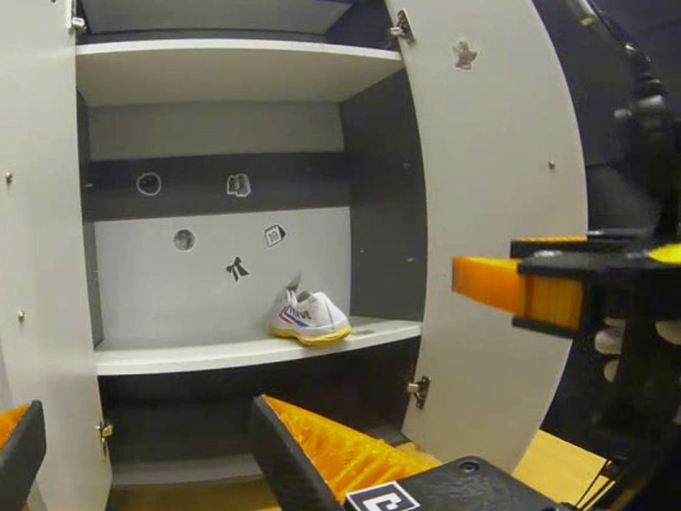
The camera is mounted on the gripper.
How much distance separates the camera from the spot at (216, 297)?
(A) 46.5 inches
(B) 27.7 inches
B
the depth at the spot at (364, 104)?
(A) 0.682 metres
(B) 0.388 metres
A
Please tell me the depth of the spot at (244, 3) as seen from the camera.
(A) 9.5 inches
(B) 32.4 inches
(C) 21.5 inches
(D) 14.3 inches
C
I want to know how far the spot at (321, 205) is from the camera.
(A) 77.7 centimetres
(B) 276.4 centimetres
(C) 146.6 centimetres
A
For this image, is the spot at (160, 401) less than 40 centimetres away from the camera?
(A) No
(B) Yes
A
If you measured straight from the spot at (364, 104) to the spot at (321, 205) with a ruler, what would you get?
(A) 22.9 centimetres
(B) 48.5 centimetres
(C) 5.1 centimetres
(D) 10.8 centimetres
A
